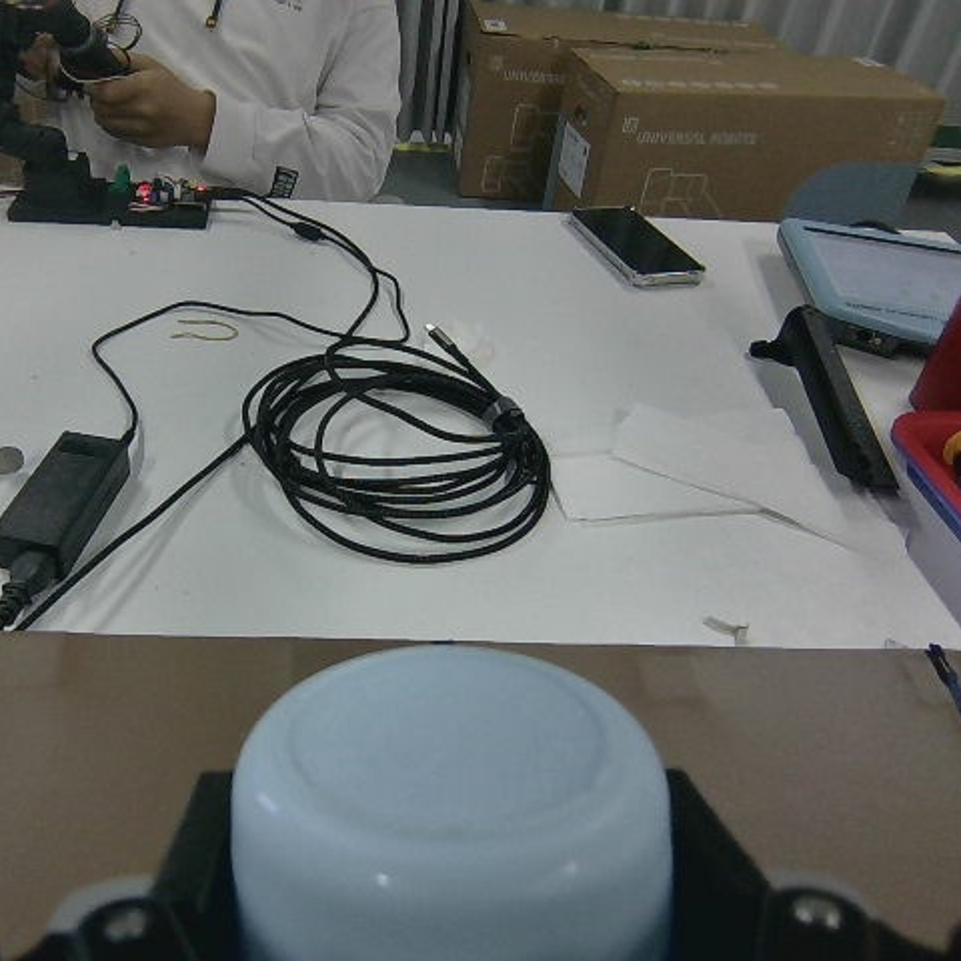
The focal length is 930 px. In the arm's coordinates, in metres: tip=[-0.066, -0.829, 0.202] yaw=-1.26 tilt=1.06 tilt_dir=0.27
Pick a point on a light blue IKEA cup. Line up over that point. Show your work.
Light blue IKEA cup: at (443, 801)
Spot straight below the gripper: (439, 815)
Offset right in the picture ≈ -0.005 m
Offset up in the picture ≈ -0.029 m
Picture right, in the arm's axes = (cos(yaw), sin(yaw)) = (cos(-1.26), sin(-1.26)) = (0.306, -0.952)
Picture up, in the arm's axes = (-sin(yaw), cos(yaw)) = (0.952, 0.306)
Move = offset right · picture right + offset up · picture up = -0.005 · (0.306, -0.952) + (-0.029) · (0.952, 0.306) = (-0.029, -0.004) m
New position = tip + move = (-0.066, -0.829) + (-0.029, -0.004) = (-0.095, -0.833) m
Distance to move = √((-0.029)² + (-0.004)²) = 0.029 m
Lined up before moving (within 0.02 m)? 0.029 ≥ 0.02, so no
